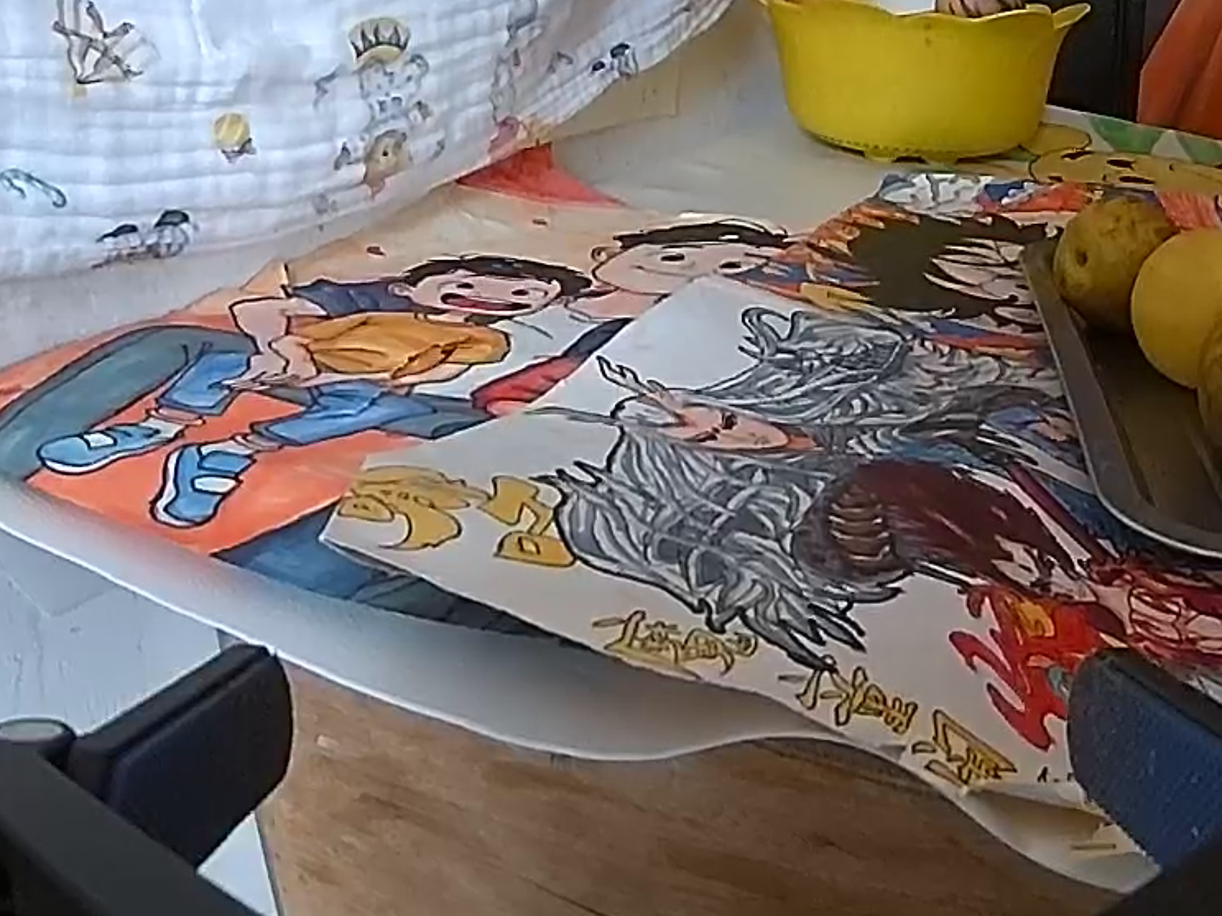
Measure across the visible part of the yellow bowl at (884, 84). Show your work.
Real span ≈ 16.5 cm
Edge pixels: (782, 72), (1050, 83)
Span in the image = sqrt((1050 - 782)^2 + (83 - 72)^2) = 268 px
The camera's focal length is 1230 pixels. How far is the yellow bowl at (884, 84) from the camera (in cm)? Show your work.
Depth = focal length * real span / span in the image = 1230 * 16.5 / 268 = 75.7 cm
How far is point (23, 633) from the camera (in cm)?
36.6
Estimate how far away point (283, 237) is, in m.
0.46
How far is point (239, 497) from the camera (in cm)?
29.1
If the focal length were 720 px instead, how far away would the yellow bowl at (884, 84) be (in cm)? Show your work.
Depth = focal length * real span / span in the image = 720 * 16.5 / 268 = 44.3 cm
